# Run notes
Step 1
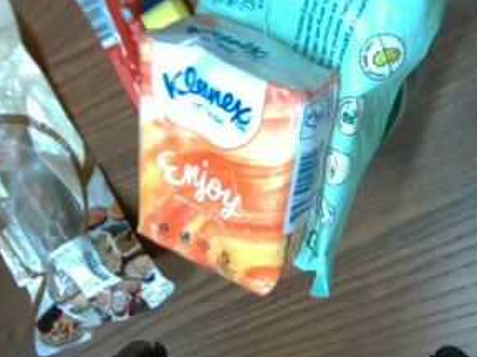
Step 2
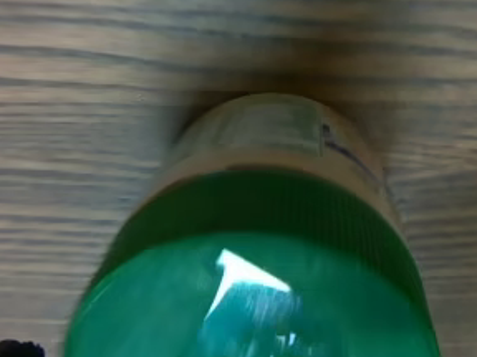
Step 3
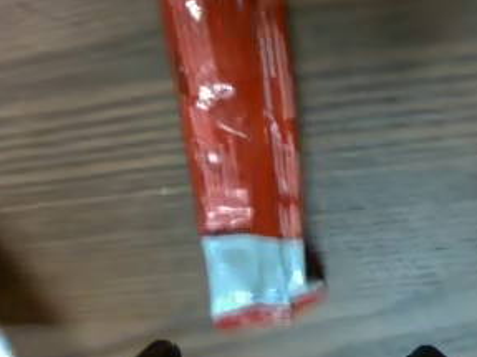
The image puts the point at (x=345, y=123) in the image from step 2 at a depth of 15.0 cm.
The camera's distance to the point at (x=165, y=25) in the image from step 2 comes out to 15.2 cm.
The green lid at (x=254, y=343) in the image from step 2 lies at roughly 8.5 cm from the camera.
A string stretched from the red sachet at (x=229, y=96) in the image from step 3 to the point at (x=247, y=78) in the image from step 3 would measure 0.6 cm.
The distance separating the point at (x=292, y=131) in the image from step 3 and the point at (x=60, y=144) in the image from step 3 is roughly 6.5 cm.
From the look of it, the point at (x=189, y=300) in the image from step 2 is 8.5 cm from the camera.
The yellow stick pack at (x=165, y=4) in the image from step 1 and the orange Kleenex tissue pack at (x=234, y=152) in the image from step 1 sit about 15.5 cm from each other.
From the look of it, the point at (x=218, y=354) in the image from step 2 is 8.7 cm from the camera.
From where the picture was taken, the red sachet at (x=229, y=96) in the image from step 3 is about 13.3 cm away.
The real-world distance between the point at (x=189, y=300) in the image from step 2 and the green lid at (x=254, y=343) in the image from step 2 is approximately 1.2 cm.
